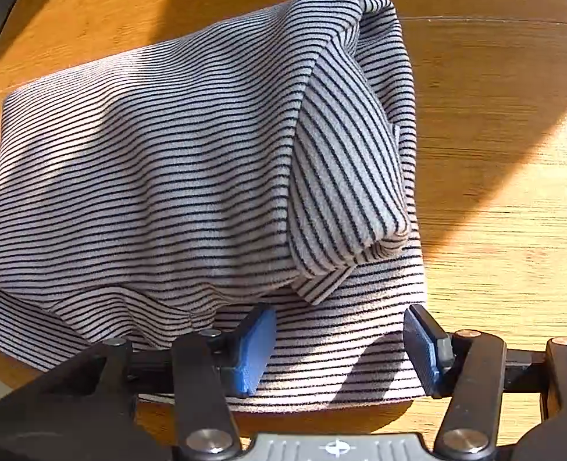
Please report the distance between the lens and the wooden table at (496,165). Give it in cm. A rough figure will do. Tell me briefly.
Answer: The wooden table at (496,165) sits 20 centimeters from the camera.
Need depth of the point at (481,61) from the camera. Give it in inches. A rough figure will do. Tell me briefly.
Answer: The depth of the point at (481,61) is 8 inches.
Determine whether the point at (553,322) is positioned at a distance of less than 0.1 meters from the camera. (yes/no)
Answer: no
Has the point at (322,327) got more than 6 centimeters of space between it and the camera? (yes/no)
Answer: yes
